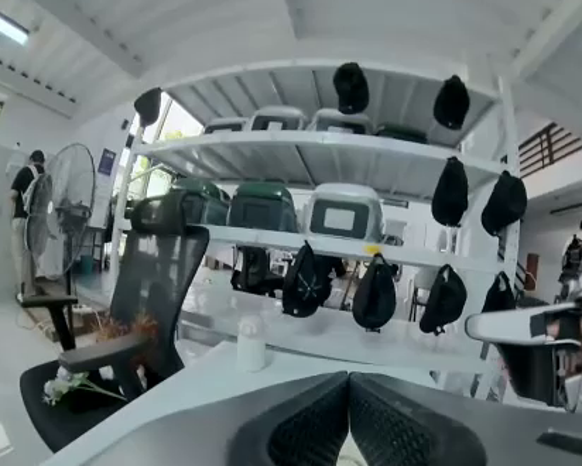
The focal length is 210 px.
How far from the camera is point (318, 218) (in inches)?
34.68

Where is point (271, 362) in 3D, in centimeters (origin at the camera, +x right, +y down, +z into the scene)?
(-6.6, 34.8, 52.4)

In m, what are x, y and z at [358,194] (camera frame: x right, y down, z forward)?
(0.263, -0.163, 0.832)

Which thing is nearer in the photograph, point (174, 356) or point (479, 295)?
point (174, 356)

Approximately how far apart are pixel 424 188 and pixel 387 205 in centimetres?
474.0

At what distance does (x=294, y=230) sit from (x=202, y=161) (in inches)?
29.77

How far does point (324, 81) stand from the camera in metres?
1.033

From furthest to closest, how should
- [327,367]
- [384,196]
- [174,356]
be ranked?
[384,196], [174,356], [327,367]

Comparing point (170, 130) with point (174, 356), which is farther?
point (170, 130)

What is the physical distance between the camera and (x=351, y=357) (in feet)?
2.224

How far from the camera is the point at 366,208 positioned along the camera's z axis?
809mm

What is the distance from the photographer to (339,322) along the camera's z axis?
3.340ft

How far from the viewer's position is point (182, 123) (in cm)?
436.6

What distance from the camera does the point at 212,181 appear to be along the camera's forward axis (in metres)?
1.662

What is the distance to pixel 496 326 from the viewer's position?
4.65 inches

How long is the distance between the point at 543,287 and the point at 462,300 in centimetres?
401.3

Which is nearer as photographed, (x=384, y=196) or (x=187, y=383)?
(x=187, y=383)

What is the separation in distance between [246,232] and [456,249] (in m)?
1.256

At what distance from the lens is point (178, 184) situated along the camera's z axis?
1.153m

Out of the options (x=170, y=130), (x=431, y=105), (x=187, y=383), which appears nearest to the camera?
(x=187, y=383)

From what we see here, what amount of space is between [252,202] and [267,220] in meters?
0.117

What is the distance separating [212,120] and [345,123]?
2.576ft

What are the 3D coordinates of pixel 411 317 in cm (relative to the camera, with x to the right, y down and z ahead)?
(96.1, 66.9, 143.5)
